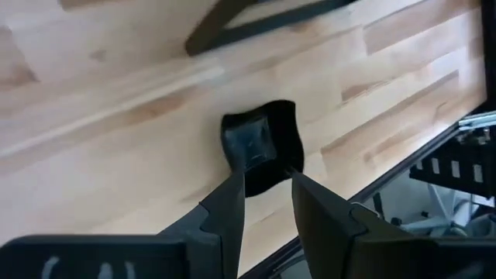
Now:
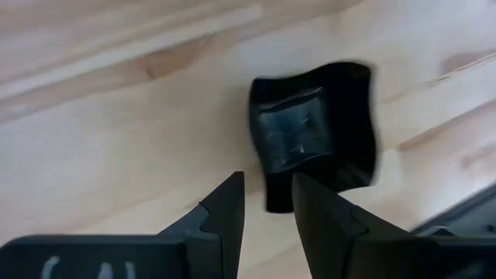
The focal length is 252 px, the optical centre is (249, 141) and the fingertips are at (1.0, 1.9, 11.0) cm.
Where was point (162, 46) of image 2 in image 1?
[161, 95]
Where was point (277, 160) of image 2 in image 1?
[241, 165]
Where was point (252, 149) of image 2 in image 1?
[223, 159]
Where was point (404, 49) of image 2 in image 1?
[318, 86]
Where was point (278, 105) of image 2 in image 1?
[240, 130]
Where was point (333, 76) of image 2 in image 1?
[273, 109]
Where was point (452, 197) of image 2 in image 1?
[361, 182]
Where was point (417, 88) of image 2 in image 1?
[329, 111]
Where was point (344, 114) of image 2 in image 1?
[281, 133]
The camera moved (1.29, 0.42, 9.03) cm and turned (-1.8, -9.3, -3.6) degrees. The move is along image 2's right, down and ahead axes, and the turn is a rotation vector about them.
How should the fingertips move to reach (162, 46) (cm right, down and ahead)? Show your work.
In image 1: (161, 95)
Lens distortion: small
With the camera's turn undone = (161, 95) rotated by (1.8, 9.3, 3.6) degrees = (208, 85)
Shift in x = 208 − 162 = 46 px
Pixels from centre = 208 − 249 = -41 px
Depth = (focal length × move right − pixels from centre × move ahead) / shift = (252 × 1.29 − (-41) × 9.03) / 46 = (325.08 − (-370.23)) / 46 = 695.31 / 46 = 15.1 cm
Right of the camera = (x − centre x) × depth / focal length = (162 − 249) × 15.1 / 252 = -5.2 cm
Down from the camera = (y − centre y) × depth / focal length = (46 − 141) × 15.1 / 252 = -5.7 cm
From the fingertips = (right, down, depth) − fingertips = (-5.2, -5.7, 15.1) − (1.0, 1.9, 11.0) = (-6.2, -7.6, 4.1) cm
Between the fingers? no
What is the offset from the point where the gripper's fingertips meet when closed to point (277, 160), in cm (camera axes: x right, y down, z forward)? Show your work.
In image 1: (241, 165)
Lens distortion: small
With the camera's turn undone = (241, 165) rotated by (1.8, 9.3, 3.6) degrees = (281, 158)
Shift in x = 281 − 277 = 4 px, too small to triangulate
Depth ≈ 17.2 cm
Right of the camera = (x − centre x) × depth / focal length = (277 − 249) × 17.2 / 252 = 1.9 cm
Down from the camera = (y − centre y) × depth / focal length = (160 − 141) × 17.2 / 252 = 1.3 cm
From the fingertips = (right, down, depth) − fingertips = (1.9, 1.3, 17.2) − (1.0, 1.9, 11.0) = (0.9, -0.6, 6.2) cm
Between the fingers? no
